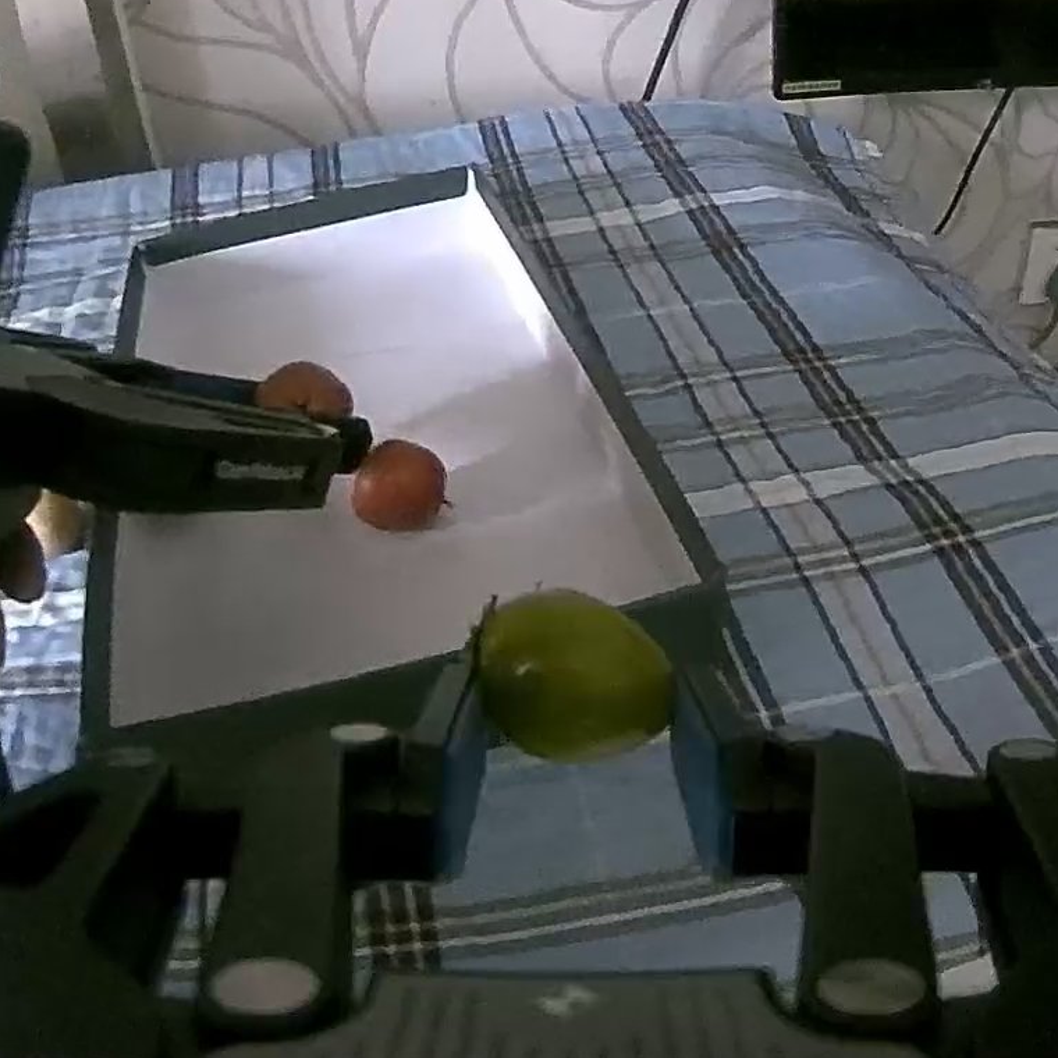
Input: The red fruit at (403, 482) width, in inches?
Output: 1.2
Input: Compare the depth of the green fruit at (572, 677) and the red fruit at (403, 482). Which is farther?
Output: red fruit
